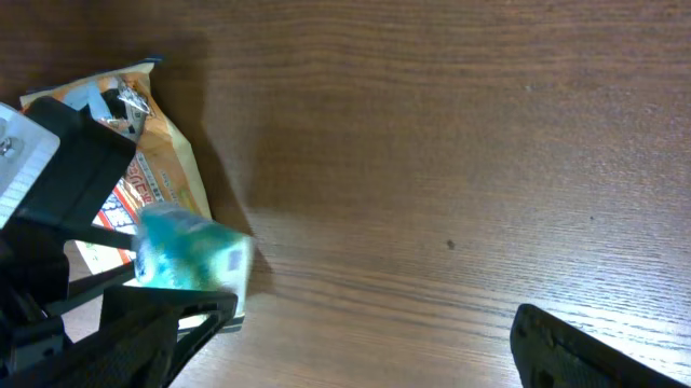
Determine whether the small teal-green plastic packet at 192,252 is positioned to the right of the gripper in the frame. no
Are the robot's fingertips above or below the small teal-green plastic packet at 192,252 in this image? The robot's fingertips appear below the small teal-green plastic packet at 192,252 in the image.
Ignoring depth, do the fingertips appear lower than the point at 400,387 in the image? No.
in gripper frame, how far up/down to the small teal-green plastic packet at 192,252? Shift 4.4 cm down.
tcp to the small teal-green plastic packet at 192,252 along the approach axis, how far That'd be 9.6 cm.
